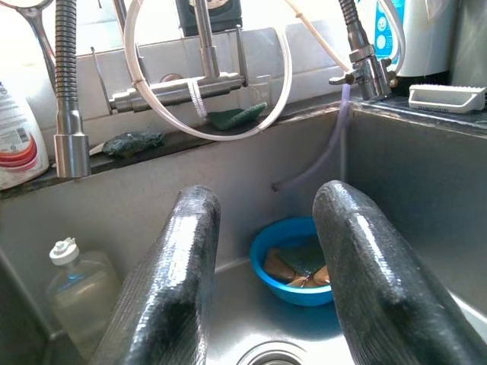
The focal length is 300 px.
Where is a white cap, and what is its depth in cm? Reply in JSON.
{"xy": [65, 251], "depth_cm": 32.9}
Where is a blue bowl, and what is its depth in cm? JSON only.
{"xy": [288, 232], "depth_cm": 48.3}
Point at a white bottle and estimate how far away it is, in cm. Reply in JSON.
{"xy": [84, 290], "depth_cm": 33.9}
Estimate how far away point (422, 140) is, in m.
0.358
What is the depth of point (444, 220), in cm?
36.0
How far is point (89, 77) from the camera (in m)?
0.373
